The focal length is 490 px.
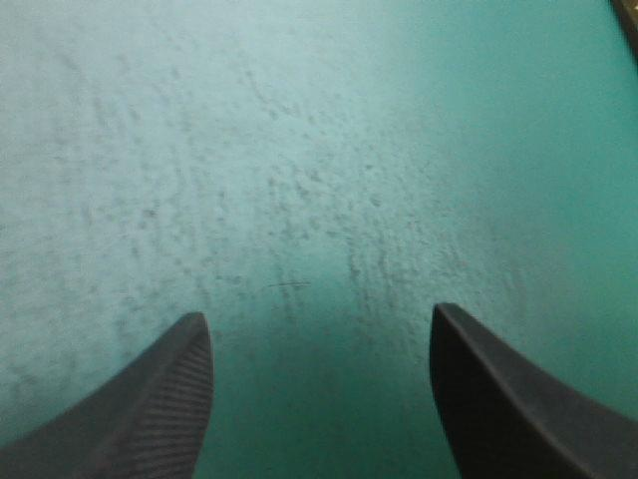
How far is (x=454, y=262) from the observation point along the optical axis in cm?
35.9

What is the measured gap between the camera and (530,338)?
0.380 meters

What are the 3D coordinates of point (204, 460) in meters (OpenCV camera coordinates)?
(-0.049, 0.108, 0.219)

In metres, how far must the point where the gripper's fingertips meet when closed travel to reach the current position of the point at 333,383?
0.161

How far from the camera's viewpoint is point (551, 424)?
6.9 centimetres

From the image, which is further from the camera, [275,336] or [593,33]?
[593,33]

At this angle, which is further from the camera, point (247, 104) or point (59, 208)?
point (247, 104)

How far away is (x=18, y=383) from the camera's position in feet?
0.627

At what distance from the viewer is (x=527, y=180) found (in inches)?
17.92

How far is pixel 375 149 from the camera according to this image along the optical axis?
35.2cm

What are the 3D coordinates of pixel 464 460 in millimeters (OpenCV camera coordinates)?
(30, 49, 100)

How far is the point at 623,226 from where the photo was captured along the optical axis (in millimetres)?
533

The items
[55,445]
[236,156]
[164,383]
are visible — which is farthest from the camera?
[236,156]

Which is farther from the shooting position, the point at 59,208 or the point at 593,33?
the point at 593,33

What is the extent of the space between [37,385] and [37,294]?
0.036m

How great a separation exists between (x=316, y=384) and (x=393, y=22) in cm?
30.4

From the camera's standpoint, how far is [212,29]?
30.5cm

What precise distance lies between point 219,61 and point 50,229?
0.466ft

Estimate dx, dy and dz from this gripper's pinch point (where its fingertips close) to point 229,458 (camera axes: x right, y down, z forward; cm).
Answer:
(-4.0, 7.9, 10.5)

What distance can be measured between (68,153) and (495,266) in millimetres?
306

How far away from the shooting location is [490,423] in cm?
8.5

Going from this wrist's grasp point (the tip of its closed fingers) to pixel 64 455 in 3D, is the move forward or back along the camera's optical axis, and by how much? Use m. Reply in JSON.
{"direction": "back", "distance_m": 0.055}

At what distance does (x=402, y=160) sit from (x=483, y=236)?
0.093m

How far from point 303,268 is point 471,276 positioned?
0.147m

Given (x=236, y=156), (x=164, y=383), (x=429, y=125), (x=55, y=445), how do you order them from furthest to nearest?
1. (x=429, y=125)
2. (x=236, y=156)
3. (x=164, y=383)
4. (x=55, y=445)

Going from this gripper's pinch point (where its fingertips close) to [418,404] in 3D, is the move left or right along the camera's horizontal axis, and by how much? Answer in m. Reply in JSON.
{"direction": "right", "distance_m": 0.060}

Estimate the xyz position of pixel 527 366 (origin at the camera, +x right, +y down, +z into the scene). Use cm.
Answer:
(3.7, 2.7, 8.8)
